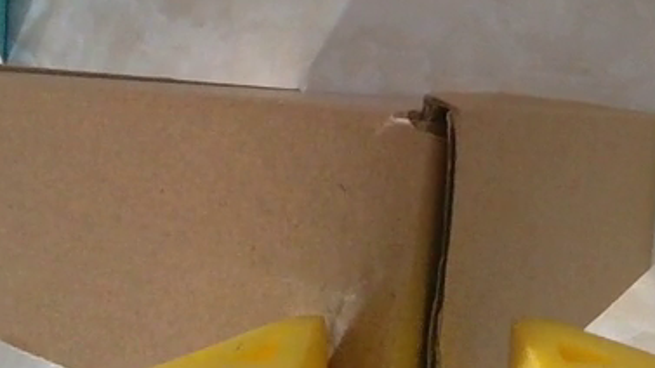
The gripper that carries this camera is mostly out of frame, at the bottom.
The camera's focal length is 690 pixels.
Input: Please estimate the fingertips' distance from the brown box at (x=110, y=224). Use centimeters. Roughly is fine. Answer in JSON.
Output: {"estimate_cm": 6}
